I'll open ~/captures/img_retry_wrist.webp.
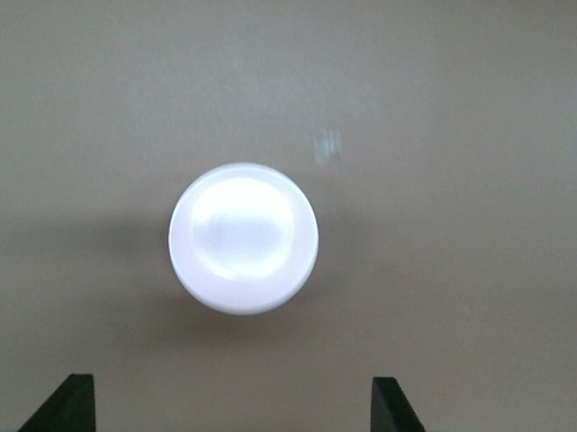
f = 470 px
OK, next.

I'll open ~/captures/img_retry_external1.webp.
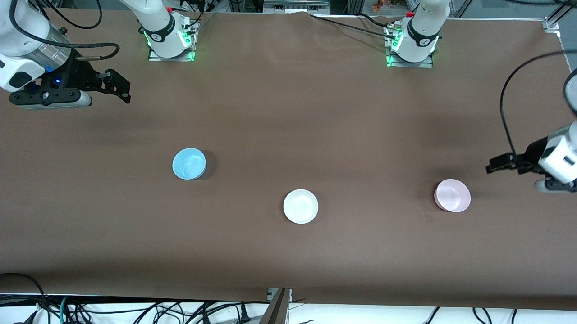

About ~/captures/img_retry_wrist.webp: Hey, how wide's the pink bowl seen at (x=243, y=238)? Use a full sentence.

For the pink bowl seen at (x=243, y=238), the width is 0.132 meters.

